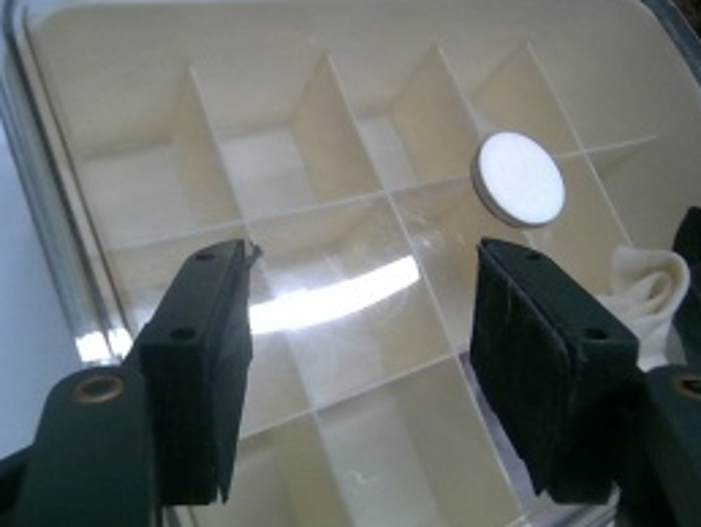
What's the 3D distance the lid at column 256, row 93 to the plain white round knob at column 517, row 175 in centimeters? The distance is about 10.9 cm.
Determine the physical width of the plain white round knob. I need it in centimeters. 3.3 cm or so.
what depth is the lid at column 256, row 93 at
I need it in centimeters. Somewhere near 24.2 cm.
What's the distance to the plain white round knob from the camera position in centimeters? 20.1 cm or so.
